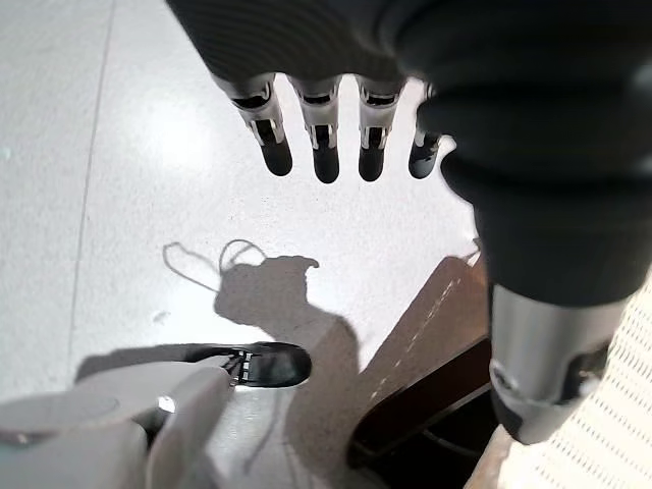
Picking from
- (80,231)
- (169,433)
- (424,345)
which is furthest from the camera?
(424,345)

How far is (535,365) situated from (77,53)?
751 mm

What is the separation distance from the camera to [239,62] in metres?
0.079

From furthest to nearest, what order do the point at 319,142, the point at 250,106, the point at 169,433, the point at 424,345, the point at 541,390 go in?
the point at 424,345, the point at 169,433, the point at 319,142, the point at 250,106, the point at 541,390

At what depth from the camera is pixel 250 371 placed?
0.490m

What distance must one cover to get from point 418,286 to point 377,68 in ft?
1.864

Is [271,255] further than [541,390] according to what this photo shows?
Yes

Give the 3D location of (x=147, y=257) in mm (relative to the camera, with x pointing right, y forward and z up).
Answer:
(-291, 501, 9)

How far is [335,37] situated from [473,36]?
0.100ft

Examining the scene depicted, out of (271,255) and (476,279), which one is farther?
(476,279)

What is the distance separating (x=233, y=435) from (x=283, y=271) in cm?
27.0

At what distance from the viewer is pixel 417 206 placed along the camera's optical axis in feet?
2.121

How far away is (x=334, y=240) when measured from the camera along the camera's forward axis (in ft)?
1.931

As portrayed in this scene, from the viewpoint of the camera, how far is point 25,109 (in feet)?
1.618

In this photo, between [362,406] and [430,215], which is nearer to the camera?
[362,406]

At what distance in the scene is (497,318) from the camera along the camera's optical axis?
7.7cm

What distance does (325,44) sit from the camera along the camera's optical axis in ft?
0.229

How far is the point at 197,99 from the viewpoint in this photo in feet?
1.850

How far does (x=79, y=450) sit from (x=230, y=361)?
29.5cm

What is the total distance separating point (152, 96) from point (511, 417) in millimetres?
665

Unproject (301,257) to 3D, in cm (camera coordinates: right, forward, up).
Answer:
(-5.7, 56.7, 1.0)

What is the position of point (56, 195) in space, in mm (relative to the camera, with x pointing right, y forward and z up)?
(-420, 485, 103)

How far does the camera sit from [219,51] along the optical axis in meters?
0.075
